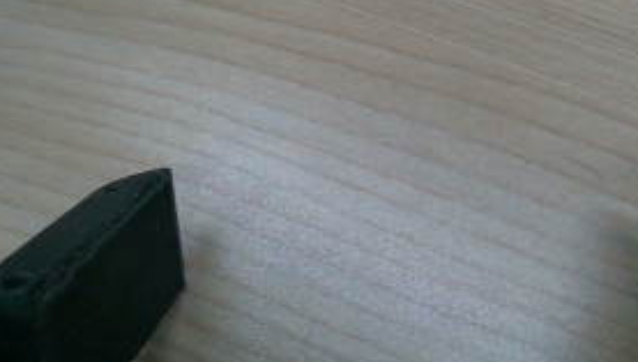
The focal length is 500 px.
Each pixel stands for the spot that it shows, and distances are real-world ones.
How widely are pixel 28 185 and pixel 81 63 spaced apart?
32 mm

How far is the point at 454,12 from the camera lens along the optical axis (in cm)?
11.9

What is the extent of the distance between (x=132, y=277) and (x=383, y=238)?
4.7 centimetres

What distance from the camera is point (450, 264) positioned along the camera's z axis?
0.317 ft

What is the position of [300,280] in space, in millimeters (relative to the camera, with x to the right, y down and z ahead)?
(-3, 19, 99)

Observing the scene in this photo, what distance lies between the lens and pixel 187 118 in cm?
11.5

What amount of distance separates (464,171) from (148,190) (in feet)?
0.202

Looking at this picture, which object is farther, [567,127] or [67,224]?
[567,127]

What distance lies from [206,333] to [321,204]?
33 mm

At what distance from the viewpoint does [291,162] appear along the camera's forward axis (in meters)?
0.108

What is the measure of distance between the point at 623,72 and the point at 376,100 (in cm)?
5.8

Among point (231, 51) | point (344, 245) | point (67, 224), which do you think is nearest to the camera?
point (67, 224)

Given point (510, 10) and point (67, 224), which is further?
point (510, 10)

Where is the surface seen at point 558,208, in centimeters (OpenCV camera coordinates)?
(4.9, 0.6, 9.8)

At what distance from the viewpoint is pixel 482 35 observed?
116mm

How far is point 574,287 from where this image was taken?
92 mm

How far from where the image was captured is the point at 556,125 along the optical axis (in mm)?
105

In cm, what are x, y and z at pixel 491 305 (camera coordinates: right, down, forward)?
(3.3, 2.3, 9.3)

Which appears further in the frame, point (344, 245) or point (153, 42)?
point (153, 42)

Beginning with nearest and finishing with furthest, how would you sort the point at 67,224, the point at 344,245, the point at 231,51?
1. the point at 67,224
2. the point at 344,245
3. the point at 231,51

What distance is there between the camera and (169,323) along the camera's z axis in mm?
98

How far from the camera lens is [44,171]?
113 mm

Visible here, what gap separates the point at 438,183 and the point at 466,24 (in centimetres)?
4.3
